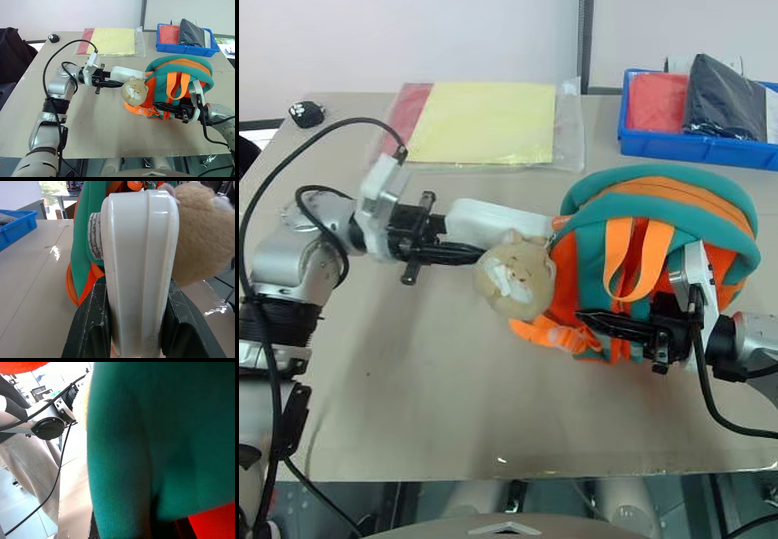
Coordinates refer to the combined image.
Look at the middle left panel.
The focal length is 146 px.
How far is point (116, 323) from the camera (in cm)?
6.4
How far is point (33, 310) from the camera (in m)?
0.262
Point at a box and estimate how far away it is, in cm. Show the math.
Location: (141, 254)
Endpoints: (105, 274), (171, 274)
Span in the image = 171 − 105 = 66 px
Real span ≈ 2.6 cm
Depth = focal length × real span / span in the image = 146 × 2.6 / 66 = 5.8 cm
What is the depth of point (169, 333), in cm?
5.9
